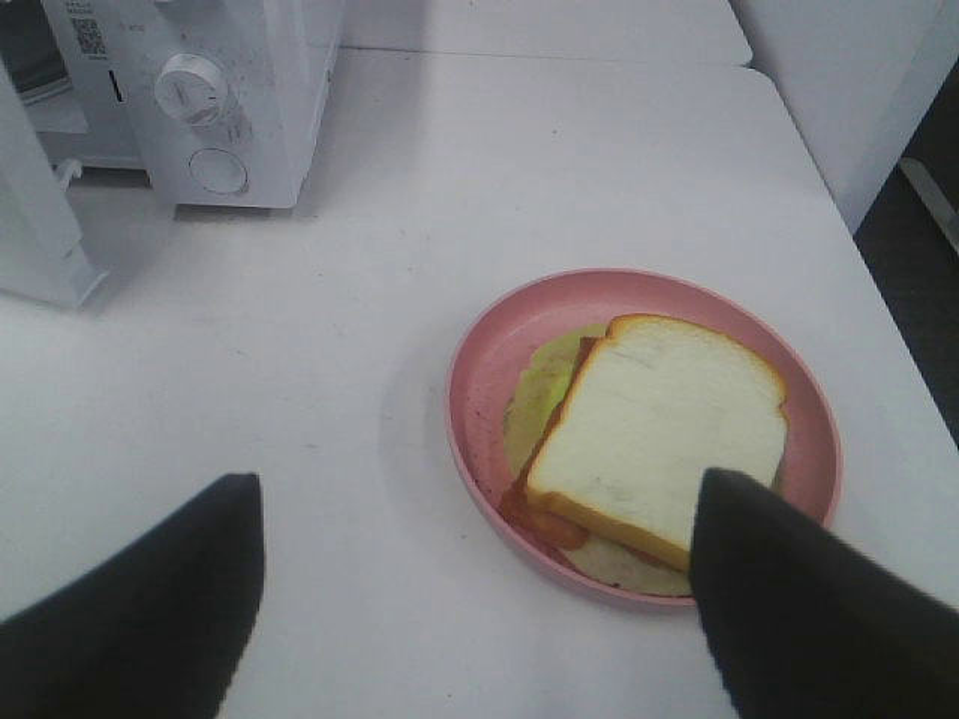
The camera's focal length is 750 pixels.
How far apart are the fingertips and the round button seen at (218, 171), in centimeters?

42.4 centimeters

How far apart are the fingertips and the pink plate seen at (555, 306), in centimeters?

34.7 centimeters

